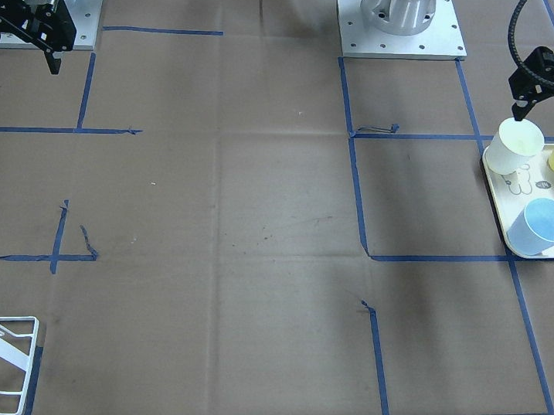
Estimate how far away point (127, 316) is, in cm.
80.1
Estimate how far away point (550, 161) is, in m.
0.958
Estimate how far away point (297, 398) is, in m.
0.754
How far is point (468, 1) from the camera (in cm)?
117.1
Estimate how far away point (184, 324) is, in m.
0.799
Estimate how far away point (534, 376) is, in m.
0.786
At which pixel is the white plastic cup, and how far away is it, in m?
(515, 141), 0.943 m
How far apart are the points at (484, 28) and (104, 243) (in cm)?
88.5
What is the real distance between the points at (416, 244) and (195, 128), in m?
0.433
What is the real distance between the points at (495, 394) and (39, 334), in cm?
66.2
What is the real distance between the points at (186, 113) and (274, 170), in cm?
19.7
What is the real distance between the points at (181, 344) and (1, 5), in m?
0.510
